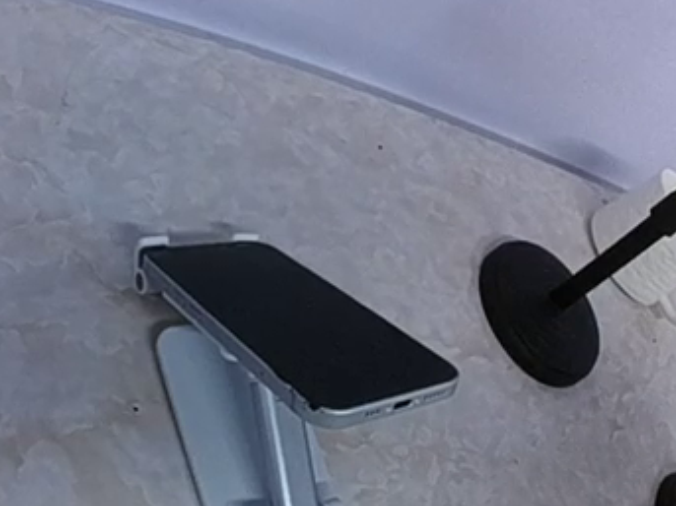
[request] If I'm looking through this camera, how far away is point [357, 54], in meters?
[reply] ~0.536m
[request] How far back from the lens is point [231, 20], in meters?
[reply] ~0.486m
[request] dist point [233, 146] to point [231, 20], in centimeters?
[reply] ~12.9cm
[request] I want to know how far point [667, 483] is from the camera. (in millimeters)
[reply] ~474mm
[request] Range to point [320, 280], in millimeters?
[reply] ~325mm
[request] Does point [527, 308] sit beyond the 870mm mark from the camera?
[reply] nope
